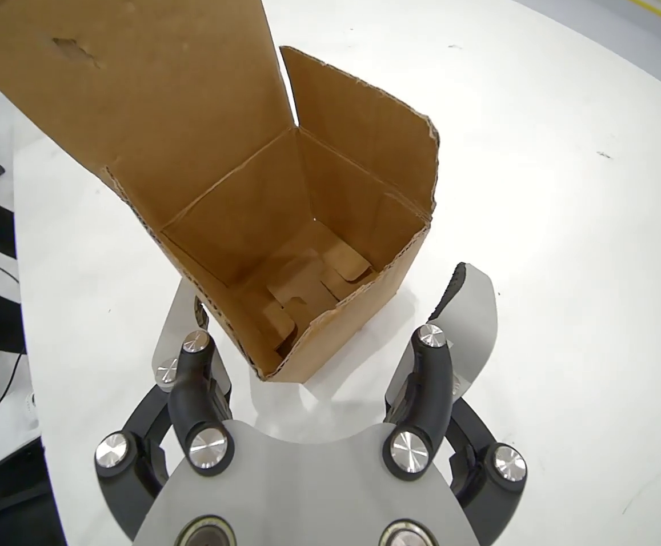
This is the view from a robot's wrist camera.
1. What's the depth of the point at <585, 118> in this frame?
21.7 centimetres.
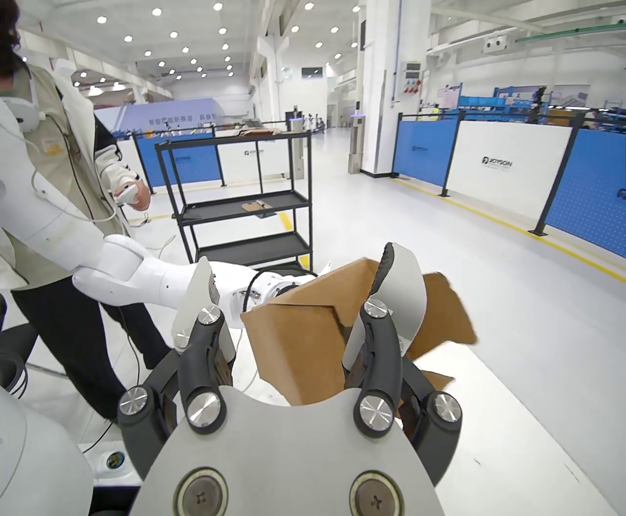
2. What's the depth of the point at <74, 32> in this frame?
372.7 centimetres.
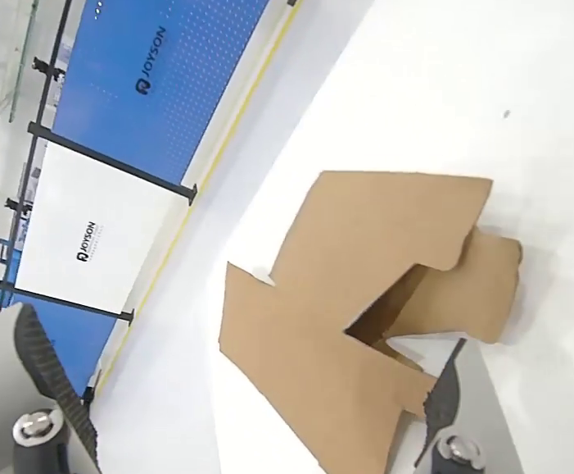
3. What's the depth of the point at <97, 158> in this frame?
261.7 centimetres.
